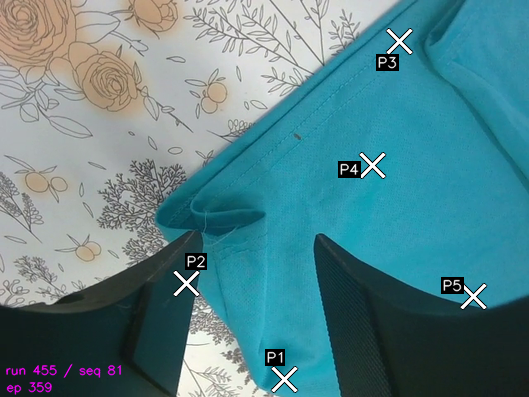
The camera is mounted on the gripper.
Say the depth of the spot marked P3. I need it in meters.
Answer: The spot marked P3 sits about 0.161 meters away.
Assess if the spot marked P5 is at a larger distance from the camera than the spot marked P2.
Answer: yes
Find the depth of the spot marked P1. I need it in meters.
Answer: 0.232 meters from the camera.
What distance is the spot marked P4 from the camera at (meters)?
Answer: Its depth is about 0.186 meters.
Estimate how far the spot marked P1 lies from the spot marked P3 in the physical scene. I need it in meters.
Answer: Best guess: 0.226 meters.
